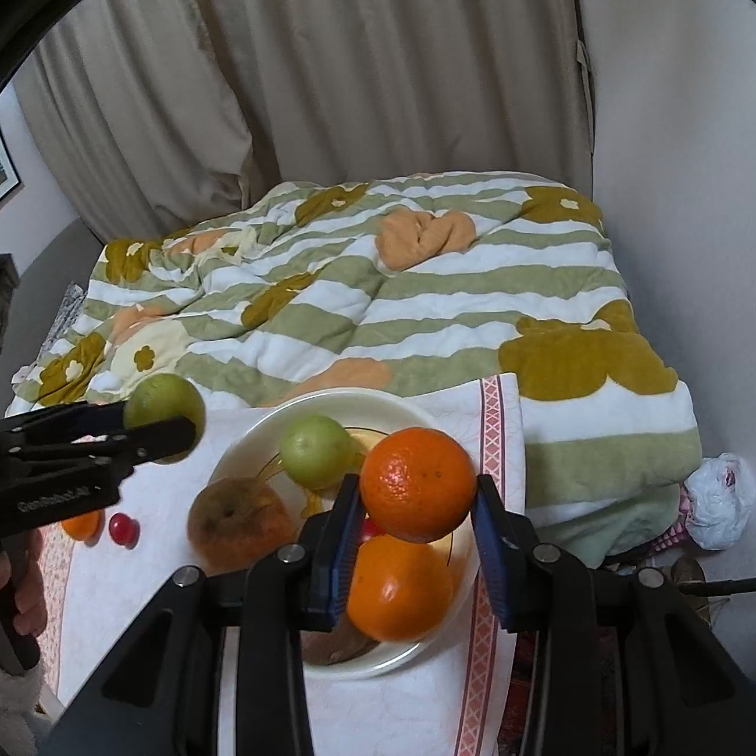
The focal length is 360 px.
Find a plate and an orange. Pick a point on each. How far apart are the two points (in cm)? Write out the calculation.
Plate: at (370, 413), depth ≈ 26.3 cm
Orange: at (418, 476), depth ≈ 10.2 cm
Gap in the image plane ≈ 3.6 cm
Depth gap = 26.3 − 10.2 = 16.1 cm
Total distance = √(gap in the image plane² + depth gap²) = √(3.6² + 16.1²) = 16.5 cm
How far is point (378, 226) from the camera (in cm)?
72.3
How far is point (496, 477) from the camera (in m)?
0.24
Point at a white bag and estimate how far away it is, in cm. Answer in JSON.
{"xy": [709, 526], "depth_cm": 39.7}
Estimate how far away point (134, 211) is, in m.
1.04
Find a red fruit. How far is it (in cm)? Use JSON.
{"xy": [124, 528], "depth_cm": 23.9}
